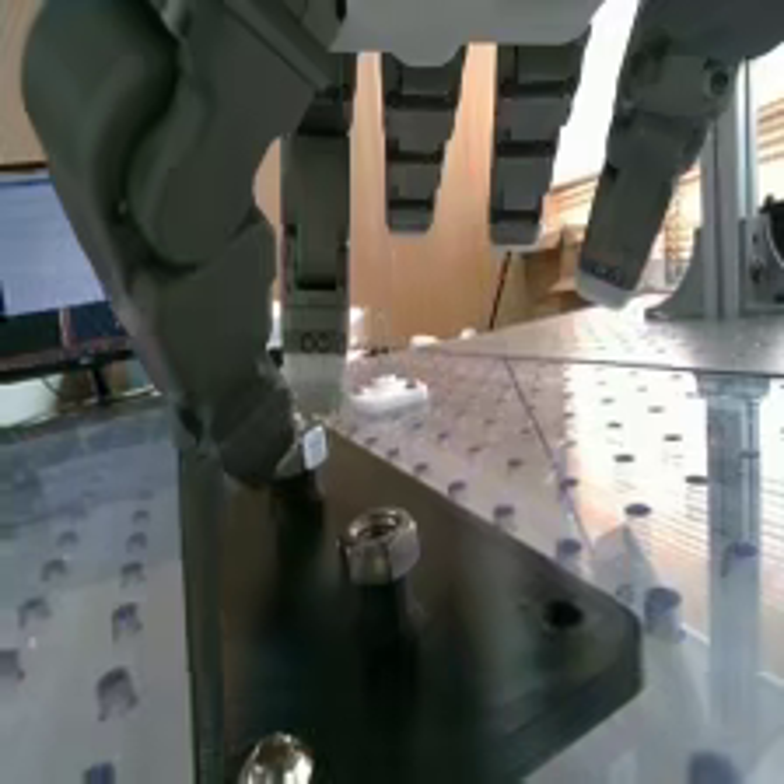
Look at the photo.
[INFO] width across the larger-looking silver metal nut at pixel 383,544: 13 mm
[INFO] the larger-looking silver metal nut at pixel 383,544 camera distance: 81 mm
